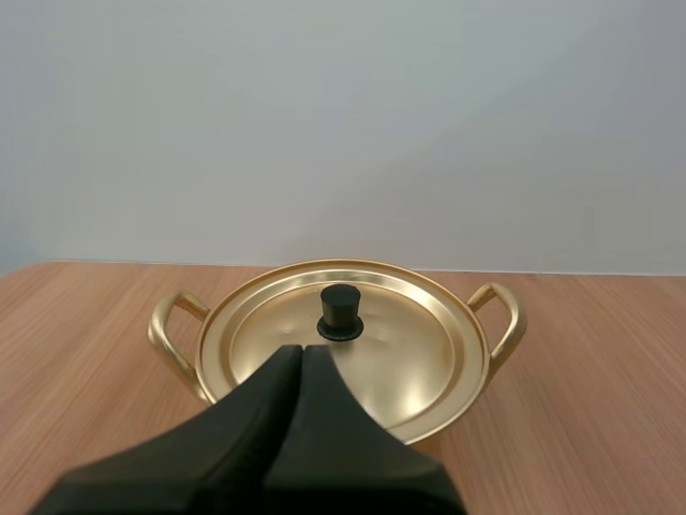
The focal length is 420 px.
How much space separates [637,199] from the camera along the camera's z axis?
40.8 cm

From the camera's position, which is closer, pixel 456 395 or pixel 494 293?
pixel 456 395

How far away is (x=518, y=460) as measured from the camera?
254 mm

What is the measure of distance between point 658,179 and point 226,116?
41.1cm

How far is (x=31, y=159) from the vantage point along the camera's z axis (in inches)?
15.38

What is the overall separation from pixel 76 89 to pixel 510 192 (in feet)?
1.329

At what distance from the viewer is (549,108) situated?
0.364m

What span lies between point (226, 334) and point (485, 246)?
11.42 inches

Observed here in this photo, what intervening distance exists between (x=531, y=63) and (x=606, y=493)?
316 mm

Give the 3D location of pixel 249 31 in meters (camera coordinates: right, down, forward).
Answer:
(-0.082, -0.181, 0.334)

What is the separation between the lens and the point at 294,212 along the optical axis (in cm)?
41.7

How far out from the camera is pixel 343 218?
0.420 meters

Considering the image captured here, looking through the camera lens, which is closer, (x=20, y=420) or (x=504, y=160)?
(x=20, y=420)

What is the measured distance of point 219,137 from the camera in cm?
37.9

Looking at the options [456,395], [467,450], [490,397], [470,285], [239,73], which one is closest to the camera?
[456,395]

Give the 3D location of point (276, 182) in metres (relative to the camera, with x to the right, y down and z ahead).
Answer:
(-0.072, -0.071, 0.401)

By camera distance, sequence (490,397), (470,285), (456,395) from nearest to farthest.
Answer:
(456,395) → (490,397) → (470,285)

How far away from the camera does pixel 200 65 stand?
0.348 meters

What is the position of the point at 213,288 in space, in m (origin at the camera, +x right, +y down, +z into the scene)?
(-0.134, 0.031, 0.409)

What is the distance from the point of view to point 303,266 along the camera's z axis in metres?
0.307

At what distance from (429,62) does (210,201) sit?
0.786 feet

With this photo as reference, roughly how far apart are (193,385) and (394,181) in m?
0.259

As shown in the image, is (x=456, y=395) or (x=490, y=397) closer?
(x=456, y=395)
